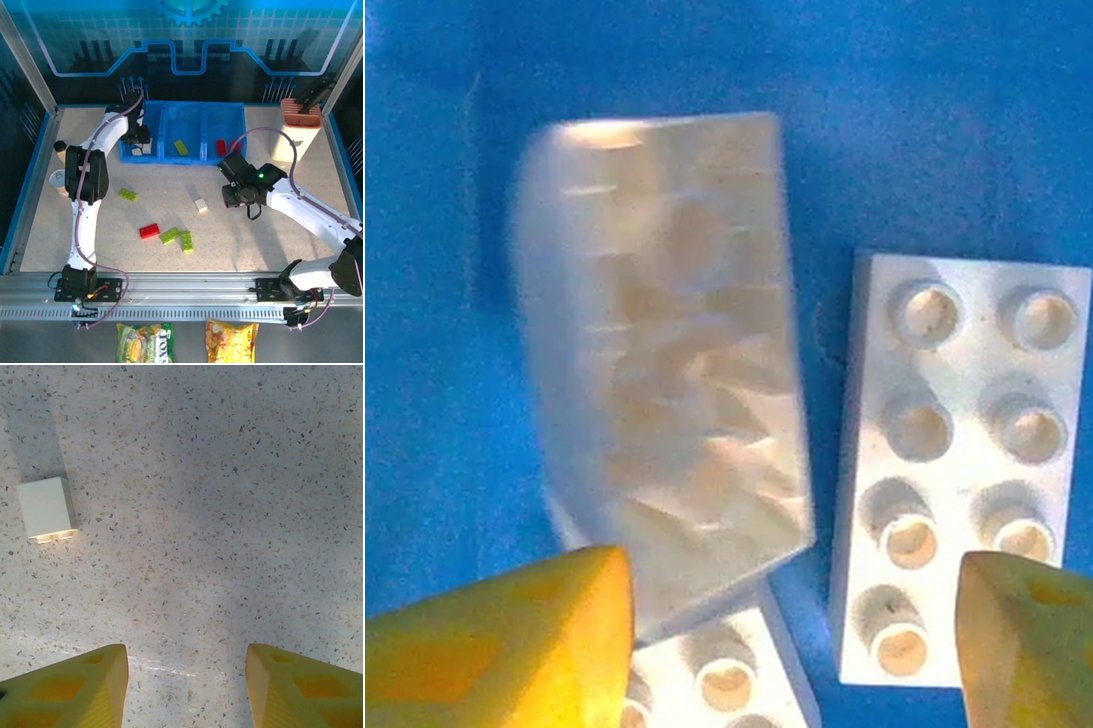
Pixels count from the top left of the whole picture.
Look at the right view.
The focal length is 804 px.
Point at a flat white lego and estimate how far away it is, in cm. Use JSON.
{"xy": [966, 443], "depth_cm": 11.3}
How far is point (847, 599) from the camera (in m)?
0.11
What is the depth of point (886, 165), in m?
0.13
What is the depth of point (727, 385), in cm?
10.8
